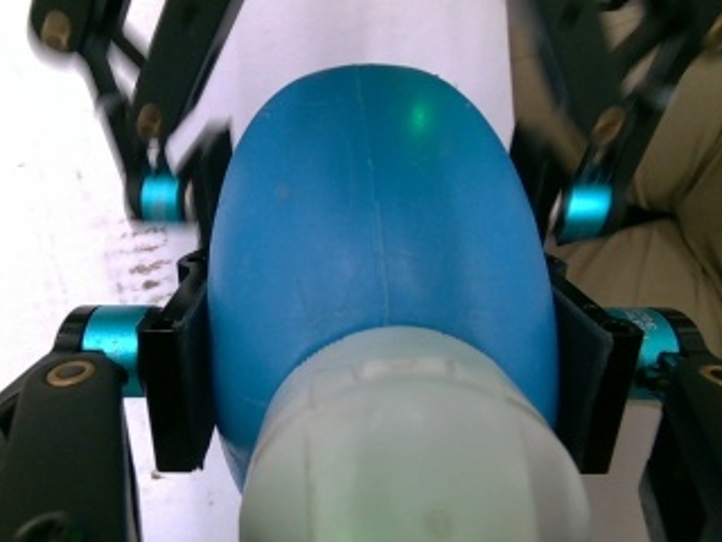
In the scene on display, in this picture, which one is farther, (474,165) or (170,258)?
(170,258)

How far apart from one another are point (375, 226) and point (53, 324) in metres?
0.33

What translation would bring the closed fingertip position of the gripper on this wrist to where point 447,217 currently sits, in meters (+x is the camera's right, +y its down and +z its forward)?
(0.011, -0.009, -0.042)

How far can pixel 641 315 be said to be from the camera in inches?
3.15

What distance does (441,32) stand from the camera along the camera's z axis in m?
0.29

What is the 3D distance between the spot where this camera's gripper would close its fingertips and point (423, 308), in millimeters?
48

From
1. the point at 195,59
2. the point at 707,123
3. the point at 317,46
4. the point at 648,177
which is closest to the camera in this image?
the point at 195,59

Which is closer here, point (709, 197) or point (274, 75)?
point (274, 75)

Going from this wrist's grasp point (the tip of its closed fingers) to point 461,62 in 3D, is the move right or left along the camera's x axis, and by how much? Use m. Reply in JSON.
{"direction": "right", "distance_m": 0.058}

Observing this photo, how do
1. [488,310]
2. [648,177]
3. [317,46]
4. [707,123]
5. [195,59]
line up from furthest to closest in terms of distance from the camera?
[648,177] > [707,123] > [317,46] > [195,59] > [488,310]

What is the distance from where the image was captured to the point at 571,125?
0.11 meters

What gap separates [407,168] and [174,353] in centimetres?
4.6

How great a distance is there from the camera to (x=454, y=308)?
66 millimetres

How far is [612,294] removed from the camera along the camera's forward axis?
0.45 metres

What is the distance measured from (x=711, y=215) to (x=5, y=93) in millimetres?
537

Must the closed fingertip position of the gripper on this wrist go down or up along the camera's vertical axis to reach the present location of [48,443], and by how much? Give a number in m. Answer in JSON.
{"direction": "down", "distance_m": 0.019}

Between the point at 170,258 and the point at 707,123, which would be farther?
the point at 707,123

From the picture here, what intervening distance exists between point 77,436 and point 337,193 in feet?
0.15

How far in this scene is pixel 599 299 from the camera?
1.472ft

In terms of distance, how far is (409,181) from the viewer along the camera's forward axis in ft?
0.23

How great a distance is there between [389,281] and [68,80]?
32.0 centimetres

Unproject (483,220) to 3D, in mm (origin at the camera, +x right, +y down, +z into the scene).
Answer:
(18, -7, 72)

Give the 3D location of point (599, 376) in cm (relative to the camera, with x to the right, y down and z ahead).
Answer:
(3.4, 1.5, 7.3)

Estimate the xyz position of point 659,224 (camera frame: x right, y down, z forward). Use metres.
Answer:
(0.280, -0.044, 0.482)

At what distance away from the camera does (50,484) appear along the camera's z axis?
51 mm

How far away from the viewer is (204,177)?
0.12 meters

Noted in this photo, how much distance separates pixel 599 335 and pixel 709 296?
0.44 m
